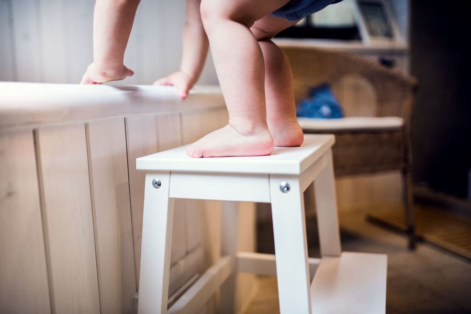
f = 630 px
the wicker chair at column 380, row 104 z-depth:
2.19 m
the stool seat at column 243, row 164 z-depth:
1.07 m
the blue towel at column 320, row 104 z-depth:
2.10 m
the point at column 465, row 28 z-depth:
2.54 m
the point at column 5, row 1 z-depth:
1.35 m
the point at column 249, row 264 z-depth:
1.52 m
